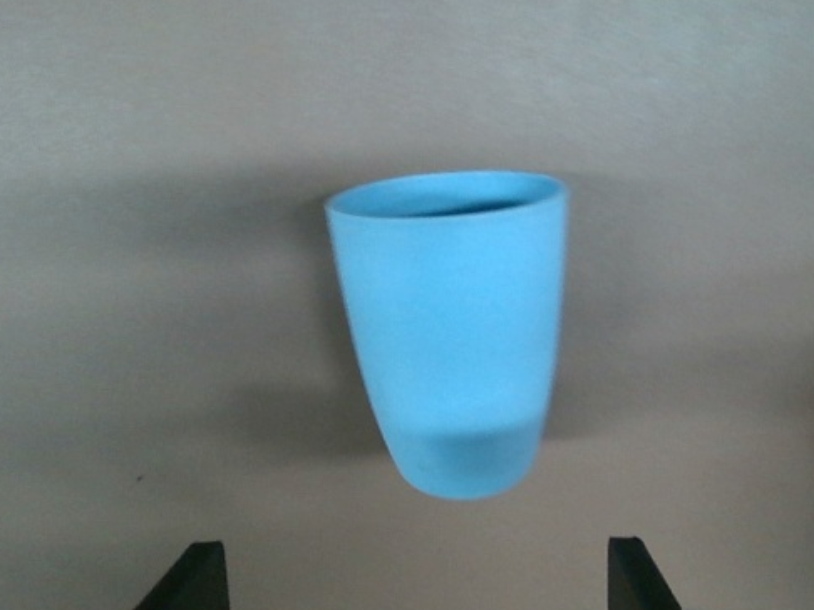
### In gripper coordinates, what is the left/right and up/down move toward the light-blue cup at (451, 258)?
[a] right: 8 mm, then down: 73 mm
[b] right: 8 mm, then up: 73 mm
[b] right: 8 mm, then up: 73 mm

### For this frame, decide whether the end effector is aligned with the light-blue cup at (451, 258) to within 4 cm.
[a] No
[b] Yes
[a] No

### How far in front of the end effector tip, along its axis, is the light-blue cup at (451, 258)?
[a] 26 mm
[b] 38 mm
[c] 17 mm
[b] 38 mm

